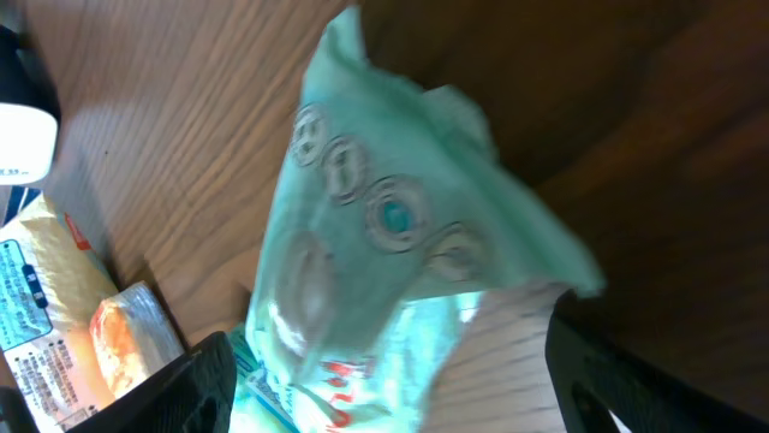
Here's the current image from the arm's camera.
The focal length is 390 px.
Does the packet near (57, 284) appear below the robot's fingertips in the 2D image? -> no
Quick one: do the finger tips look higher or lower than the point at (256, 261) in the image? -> lower
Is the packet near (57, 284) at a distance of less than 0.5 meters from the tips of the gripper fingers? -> yes
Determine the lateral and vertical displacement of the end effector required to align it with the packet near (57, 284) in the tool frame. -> 0.194 meters left and 0.062 meters down
